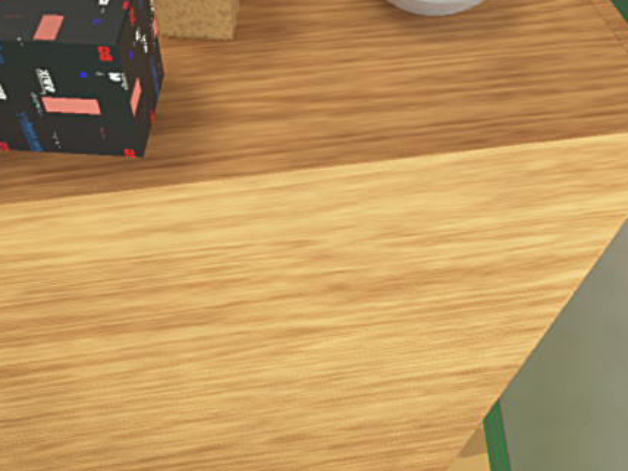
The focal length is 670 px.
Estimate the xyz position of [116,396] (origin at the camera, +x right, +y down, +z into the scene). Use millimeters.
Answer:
(-155, 127, 527)

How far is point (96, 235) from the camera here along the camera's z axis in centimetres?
35.1

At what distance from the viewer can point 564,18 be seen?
16.40 inches

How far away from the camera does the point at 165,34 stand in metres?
0.389

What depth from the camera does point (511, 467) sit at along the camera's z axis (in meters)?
1.574

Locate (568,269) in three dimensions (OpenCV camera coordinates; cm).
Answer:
(17.5, 2.3, 48.3)

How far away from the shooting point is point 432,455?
82.3 centimetres

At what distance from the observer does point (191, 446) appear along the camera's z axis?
65.4 centimetres

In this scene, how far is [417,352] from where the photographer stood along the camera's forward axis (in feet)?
1.834

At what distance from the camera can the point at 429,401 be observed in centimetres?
66.2

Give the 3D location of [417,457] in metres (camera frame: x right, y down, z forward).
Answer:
(0.120, 0.258, 0.818)

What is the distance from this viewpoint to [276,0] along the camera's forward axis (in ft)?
1.364
